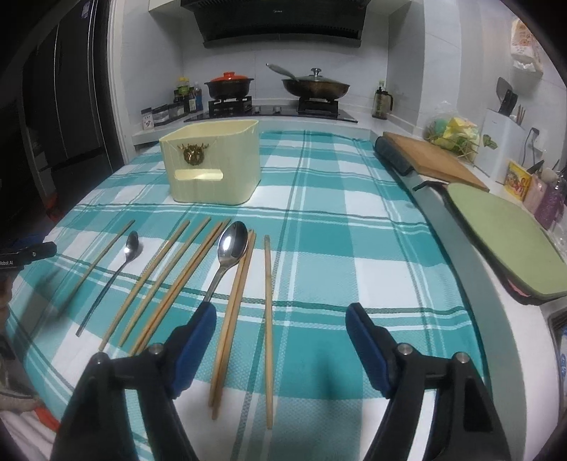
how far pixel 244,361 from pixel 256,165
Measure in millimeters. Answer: ~325 mm
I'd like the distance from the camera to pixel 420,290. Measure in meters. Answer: ~0.224 m
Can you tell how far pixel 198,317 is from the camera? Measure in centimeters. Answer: ~9.5 cm
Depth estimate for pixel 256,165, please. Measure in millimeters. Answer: ~380 mm
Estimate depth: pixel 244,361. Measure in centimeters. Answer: ~17.3 cm
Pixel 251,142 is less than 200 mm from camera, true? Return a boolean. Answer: false
